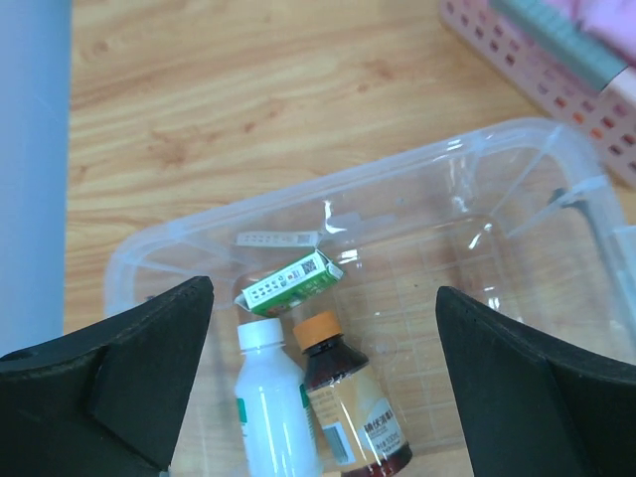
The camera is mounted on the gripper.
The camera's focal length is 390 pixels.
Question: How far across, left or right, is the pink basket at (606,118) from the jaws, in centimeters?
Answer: 16.0 right

